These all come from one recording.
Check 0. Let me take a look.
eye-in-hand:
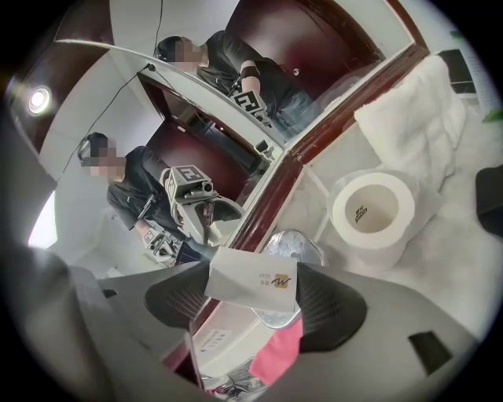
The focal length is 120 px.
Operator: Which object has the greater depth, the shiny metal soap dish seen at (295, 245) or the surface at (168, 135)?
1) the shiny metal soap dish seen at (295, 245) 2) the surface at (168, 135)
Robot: 2)
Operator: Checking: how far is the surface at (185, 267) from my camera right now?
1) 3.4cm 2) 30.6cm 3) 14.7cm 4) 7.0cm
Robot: 4)
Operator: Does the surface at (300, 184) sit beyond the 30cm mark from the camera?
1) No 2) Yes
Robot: 1)
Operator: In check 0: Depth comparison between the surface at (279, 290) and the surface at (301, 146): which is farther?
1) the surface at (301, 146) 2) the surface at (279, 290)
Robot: 1)
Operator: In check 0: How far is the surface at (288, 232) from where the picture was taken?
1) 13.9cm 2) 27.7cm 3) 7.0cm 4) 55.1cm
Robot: 1)
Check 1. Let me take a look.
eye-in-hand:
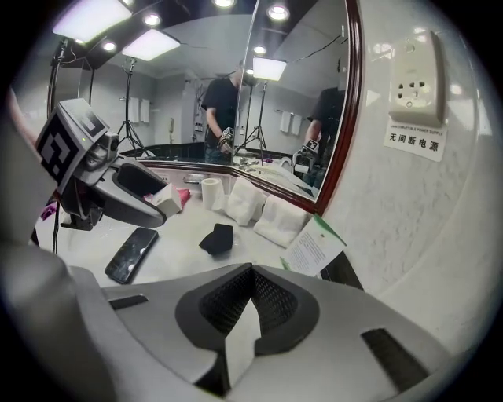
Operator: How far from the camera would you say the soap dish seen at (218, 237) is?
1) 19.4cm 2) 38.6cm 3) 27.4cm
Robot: 3)
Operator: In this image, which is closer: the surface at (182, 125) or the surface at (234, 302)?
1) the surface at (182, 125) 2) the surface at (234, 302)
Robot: 2)
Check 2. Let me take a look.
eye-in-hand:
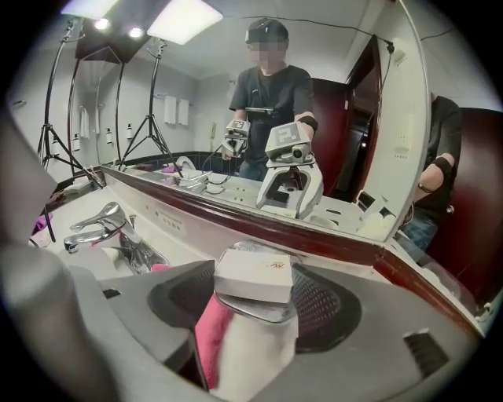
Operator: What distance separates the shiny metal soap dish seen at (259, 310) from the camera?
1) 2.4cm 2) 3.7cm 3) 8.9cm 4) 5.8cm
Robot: 3)
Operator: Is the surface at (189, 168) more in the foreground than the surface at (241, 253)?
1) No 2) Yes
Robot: 1)
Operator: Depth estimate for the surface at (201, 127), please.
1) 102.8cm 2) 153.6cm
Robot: 2)
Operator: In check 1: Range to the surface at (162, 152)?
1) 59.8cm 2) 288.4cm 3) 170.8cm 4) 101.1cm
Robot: 3)
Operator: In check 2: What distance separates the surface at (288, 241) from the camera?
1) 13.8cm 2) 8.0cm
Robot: 1)
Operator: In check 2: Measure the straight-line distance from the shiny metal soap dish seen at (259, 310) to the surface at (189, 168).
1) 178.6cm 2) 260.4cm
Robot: 1)
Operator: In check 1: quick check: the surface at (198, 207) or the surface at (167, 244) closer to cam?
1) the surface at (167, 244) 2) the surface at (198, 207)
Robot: 1)
